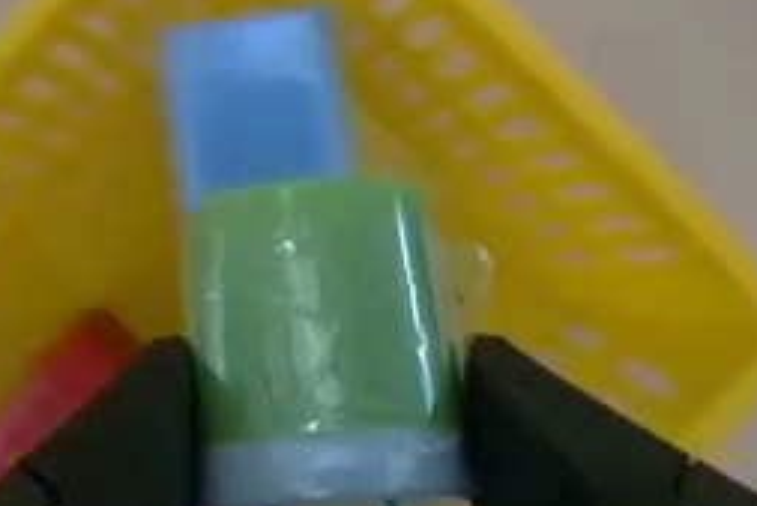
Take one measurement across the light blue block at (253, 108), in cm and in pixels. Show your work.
Actual size ≈ 2.6 cm
Edge pixels: (168, 121), (343, 96)
Size in the image = √((343 - 168)² + (121 - 96)²) = 177 px
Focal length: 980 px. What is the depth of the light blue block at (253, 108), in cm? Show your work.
Depth = focal length · actual size / size in the image = 980 · 2.6 / 177 = 14.4 cm
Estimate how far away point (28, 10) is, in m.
0.133
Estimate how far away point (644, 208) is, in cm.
13.9
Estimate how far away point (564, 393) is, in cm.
8.9
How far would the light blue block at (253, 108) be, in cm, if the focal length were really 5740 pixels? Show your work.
Depth = focal length · actual size / size in the image = 5740 · 2.6 / 177 = 84.3 cm
